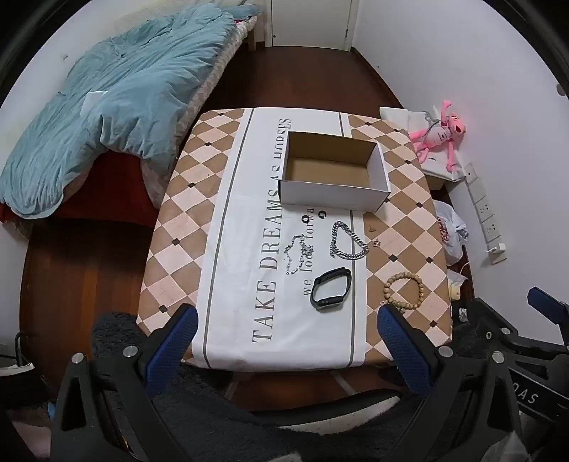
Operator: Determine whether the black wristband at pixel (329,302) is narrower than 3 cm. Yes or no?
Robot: No
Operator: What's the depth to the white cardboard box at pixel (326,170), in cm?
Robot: I'd say 41.6 cm.
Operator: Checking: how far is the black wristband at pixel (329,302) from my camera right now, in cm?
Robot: Estimated at 30.6 cm.
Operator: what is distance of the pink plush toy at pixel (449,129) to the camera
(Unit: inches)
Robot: Somewhere near 26.3 in.
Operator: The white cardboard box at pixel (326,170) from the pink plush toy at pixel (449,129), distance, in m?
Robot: Roughly 0.781 m.
